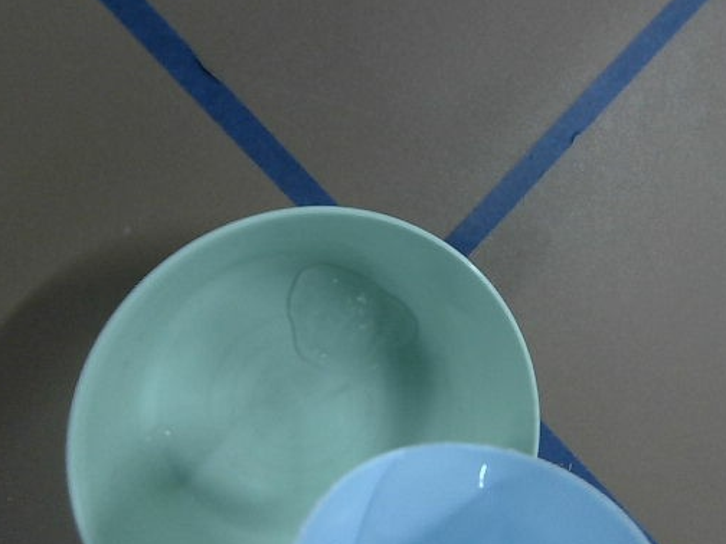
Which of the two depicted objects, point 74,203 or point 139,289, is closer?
point 139,289

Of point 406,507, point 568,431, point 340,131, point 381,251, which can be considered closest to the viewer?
point 406,507

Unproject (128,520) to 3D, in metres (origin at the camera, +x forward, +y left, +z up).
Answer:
(0.174, 0.060, -0.064)

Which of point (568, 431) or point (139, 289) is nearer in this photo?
point (139, 289)

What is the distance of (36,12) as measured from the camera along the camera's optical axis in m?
0.193

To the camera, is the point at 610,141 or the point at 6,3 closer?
the point at 6,3

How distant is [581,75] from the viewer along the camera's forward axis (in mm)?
231

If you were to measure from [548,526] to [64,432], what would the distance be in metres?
0.139

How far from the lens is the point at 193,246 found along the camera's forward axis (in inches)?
6.19

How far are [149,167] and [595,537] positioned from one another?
6.11 inches

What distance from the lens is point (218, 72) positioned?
0.670ft

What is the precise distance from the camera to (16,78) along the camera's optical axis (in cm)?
19.2

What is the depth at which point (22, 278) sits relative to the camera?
0.194 meters

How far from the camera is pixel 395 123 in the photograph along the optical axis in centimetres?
21.6

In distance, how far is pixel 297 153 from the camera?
21.0 centimetres

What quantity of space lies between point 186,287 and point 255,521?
78mm

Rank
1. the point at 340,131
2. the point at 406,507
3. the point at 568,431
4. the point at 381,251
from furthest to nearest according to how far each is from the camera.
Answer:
1. the point at 568,431
2. the point at 340,131
3. the point at 381,251
4. the point at 406,507

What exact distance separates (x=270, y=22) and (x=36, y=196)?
8.5 cm

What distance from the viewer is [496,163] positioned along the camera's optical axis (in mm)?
225

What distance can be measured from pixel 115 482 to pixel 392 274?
9.2 cm

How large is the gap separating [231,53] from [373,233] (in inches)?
3.00

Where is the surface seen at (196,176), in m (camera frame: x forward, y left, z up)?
(0.203, 0.050, 0.029)

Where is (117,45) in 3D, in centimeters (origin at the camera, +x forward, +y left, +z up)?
(19.7, 7.1, 6.6)
